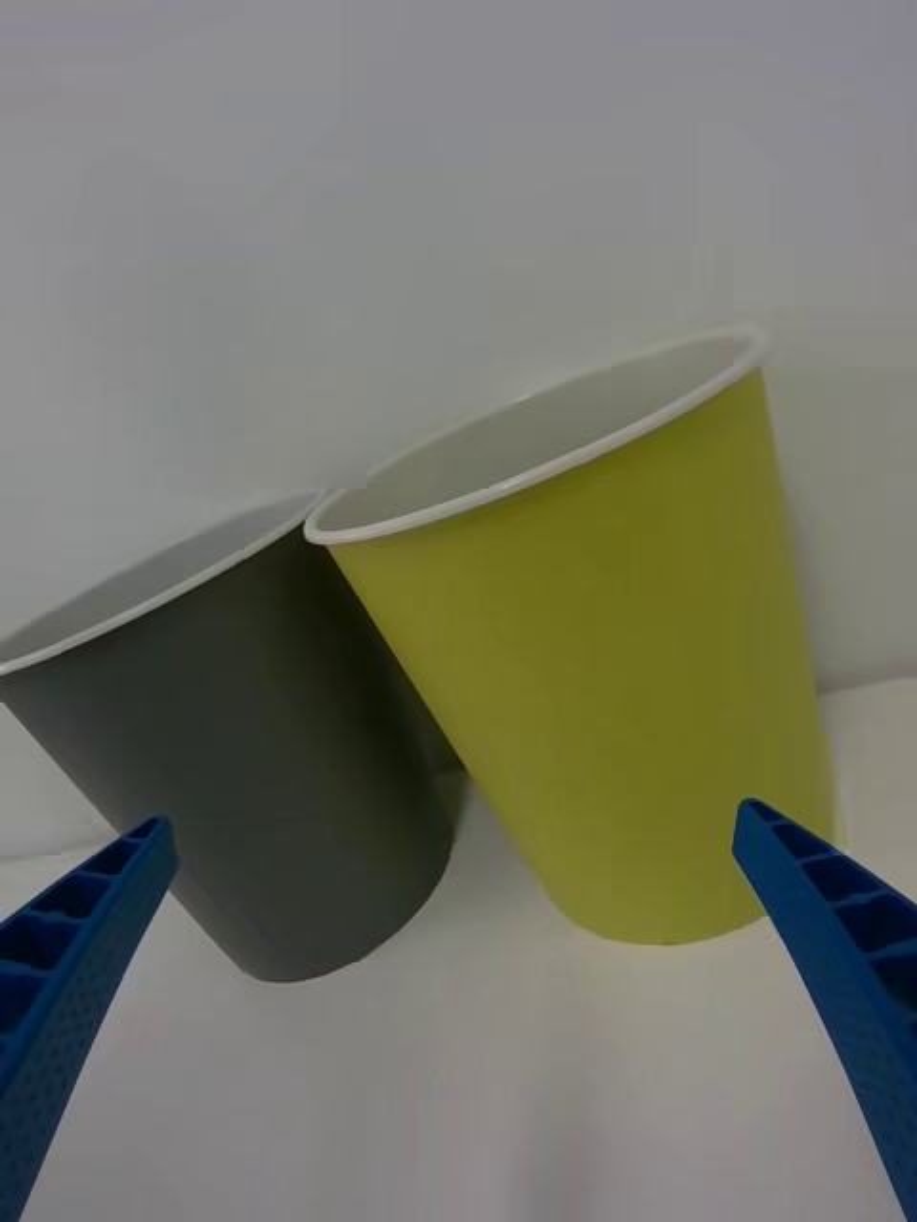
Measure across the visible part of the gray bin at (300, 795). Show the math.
True span: about 28.1 cm
Edges: (138, 566), (354, 959)
Apparent span = sqrt((354 - 138)^2 + (959 - 566)^2) = 448 px
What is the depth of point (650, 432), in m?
0.24
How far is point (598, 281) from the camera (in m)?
0.38
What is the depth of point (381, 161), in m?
0.37
